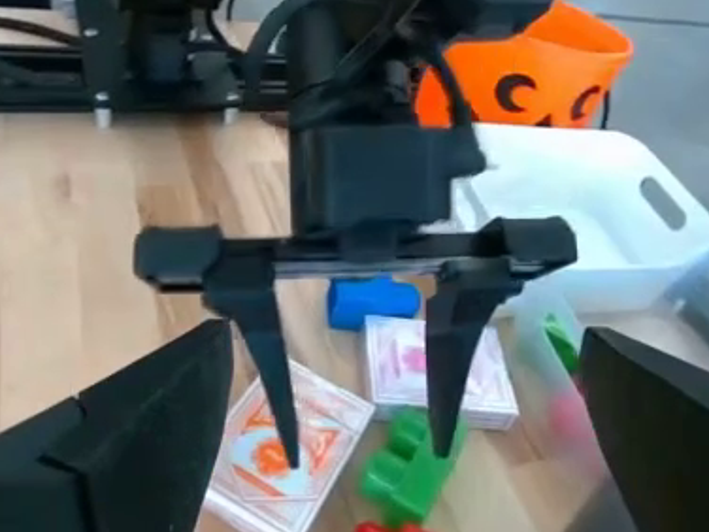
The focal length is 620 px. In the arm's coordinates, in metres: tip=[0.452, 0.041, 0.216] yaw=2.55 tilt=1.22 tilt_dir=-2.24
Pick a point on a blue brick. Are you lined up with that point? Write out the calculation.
Blue brick: at (370, 302)
Going straight down, the gripper lands: below the picture
Gap right in the picture ≈ 0.043 m
Gap up in the picture ≈ 0.202 m
Picture right, in the arm's axes = (cos(yaw), sin(yaw)) = (cos(2.55), sin(2.55)) = (-0.830, 0.558)
Picture up, in the arm's axes = (-sin(yaw), cos(yaw)) = (-0.558, -0.830)
Move = gap right × picture right + gap up × picture up = 0.043 × (-0.830, 0.558) + 0.202 × (-0.558, -0.830) = (-0.148, -0.144) m
Target = tip + move = (0.452, 0.041) + (-0.148, -0.144) = (0.304, -0.103) m
Distance to move = √((-0.148)² + (-0.144)²) = 0.206 m
Lined up (within 0.02 m)? 0.206 ≥ 0.02, so no
